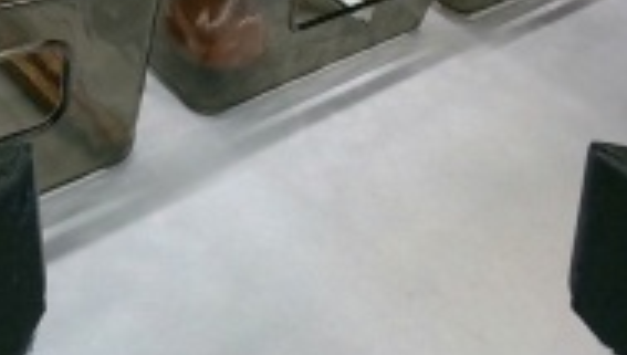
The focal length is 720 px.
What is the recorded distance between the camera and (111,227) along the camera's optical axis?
0.736 feet

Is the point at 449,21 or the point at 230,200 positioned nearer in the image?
the point at 230,200

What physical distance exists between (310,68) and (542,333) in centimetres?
13.8

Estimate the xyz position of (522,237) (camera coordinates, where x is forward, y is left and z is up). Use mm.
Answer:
(277, -77, -22)

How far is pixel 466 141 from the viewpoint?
31.2cm

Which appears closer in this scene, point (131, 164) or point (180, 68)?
point (131, 164)

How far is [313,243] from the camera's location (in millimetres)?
245

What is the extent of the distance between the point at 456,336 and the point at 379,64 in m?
0.14

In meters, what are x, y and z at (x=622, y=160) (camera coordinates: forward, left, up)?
(0.095, -0.039, 0.002)

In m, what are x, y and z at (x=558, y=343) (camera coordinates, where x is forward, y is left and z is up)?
(0.245, -0.079, -0.054)

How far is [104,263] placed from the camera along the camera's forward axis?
214mm

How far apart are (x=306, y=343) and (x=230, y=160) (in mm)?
77

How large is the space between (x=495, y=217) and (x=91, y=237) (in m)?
0.15

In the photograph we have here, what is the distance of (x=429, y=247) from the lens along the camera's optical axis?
0.851 ft

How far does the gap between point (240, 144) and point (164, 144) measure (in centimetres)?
2.9

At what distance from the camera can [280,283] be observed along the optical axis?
22.9 cm

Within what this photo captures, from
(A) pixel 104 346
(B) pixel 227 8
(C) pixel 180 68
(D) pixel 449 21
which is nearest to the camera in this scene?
(A) pixel 104 346

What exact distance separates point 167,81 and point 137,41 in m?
0.07

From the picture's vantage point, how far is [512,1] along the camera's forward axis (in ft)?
1.38

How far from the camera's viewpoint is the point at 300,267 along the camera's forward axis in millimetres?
236

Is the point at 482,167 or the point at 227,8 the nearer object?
the point at 227,8

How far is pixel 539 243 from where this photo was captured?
0.28 meters

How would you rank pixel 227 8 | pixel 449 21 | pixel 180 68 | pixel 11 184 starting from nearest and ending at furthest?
pixel 11 184 → pixel 227 8 → pixel 180 68 → pixel 449 21
